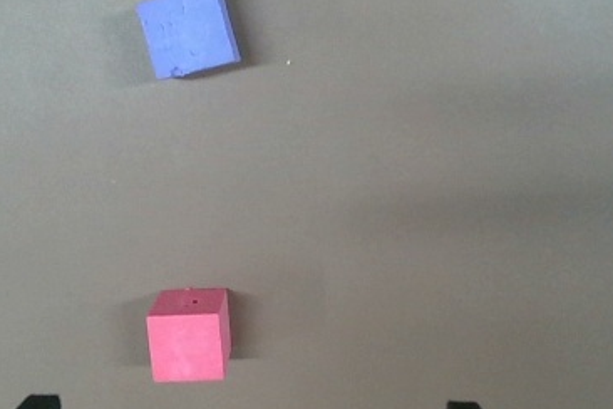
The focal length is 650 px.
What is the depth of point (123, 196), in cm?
57.0
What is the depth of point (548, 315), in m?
0.593
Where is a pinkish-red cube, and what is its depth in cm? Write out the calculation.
Location: (191, 317)
Endpoints: (189, 289), (189, 381)
Size in the image = 381 - 289 = 92 px
Actual size: about 7.9 cm
Distance = focal length * actual size / size in the image = 650 * 7.9 / 92 = 55.8 cm
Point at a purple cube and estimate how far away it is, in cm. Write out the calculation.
Location: (186, 24)
Endpoints: (147, 43), (228, 21)
Size in the image = sqrt((228 - 147)^2 + (43 - 21)^2) = 84 px
Actual size: about 6.3 cm
Distance = focal length * actual size / size in the image = 650 * 6.3 / 84 = 48.8 cm
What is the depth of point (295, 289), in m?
0.587
